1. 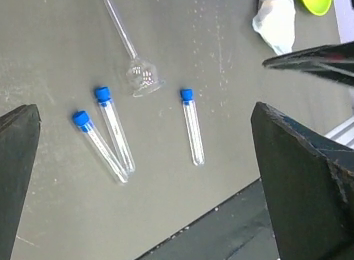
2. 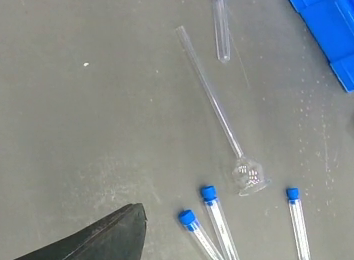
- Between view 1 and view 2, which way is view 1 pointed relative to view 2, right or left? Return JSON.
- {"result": "right"}
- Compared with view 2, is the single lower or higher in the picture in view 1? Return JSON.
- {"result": "higher"}
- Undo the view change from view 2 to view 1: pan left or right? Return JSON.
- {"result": "left"}
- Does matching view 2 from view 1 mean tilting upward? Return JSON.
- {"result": "yes"}
